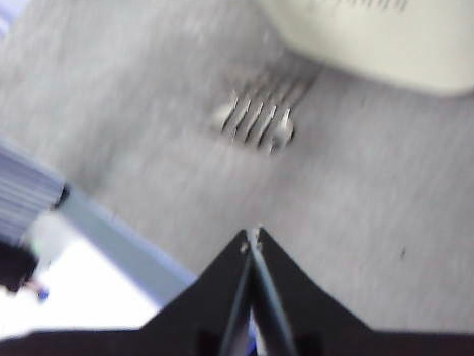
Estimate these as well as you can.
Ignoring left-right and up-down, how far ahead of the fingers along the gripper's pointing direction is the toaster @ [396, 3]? 10 in.
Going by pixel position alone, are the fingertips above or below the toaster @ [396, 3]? The fingertips appear below the toaster @ [396, 3] in the photo.
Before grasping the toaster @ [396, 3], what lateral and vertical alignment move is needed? The move is 4 in right and 2 in up.
